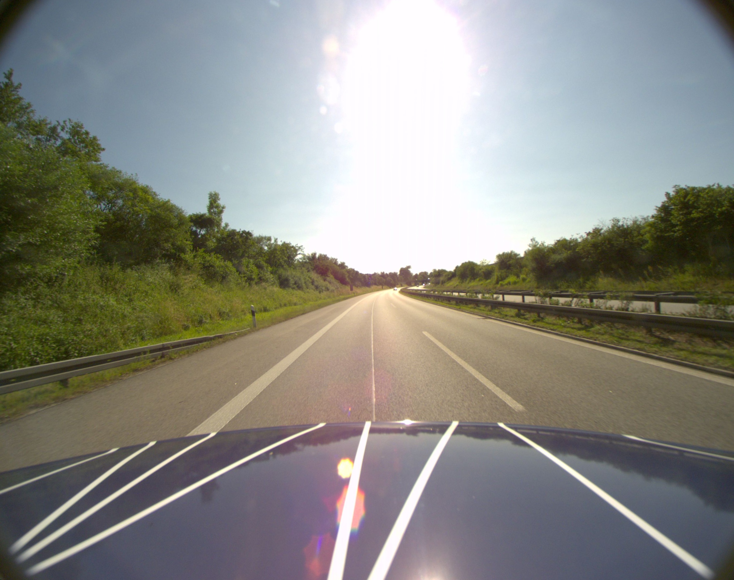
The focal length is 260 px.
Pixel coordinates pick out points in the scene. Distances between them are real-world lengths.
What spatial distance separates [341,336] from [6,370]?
806cm

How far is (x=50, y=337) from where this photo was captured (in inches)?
281

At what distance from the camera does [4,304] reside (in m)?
7.52

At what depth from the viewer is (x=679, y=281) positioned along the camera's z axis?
19549 millimetres

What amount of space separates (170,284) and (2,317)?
338 inches

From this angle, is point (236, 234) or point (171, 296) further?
point (236, 234)

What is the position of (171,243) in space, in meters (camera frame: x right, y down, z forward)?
(-14.12, -3.55, 18.49)

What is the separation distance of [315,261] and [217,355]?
200 ft

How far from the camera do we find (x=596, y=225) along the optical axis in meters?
28.7

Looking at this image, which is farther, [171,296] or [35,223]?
[171,296]

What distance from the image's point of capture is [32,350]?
6.39m

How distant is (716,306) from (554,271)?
124 feet

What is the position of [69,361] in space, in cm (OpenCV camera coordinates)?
(-835, 190, 719)

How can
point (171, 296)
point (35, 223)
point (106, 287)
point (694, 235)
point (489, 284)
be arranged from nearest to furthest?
1. point (35, 223)
2. point (106, 287)
3. point (171, 296)
4. point (694, 235)
5. point (489, 284)

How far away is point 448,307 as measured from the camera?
63.6ft

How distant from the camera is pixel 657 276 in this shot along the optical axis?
22073 millimetres

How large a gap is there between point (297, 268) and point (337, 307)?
2148 cm

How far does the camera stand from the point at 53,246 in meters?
9.10

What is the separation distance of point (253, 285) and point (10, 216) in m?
16.6

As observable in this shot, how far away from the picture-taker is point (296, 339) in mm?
8713

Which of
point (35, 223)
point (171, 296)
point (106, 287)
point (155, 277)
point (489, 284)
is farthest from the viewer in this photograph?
point (489, 284)

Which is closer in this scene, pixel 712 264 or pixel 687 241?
pixel 712 264

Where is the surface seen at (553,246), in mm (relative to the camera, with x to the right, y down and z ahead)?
(27930, -6972, 38888)
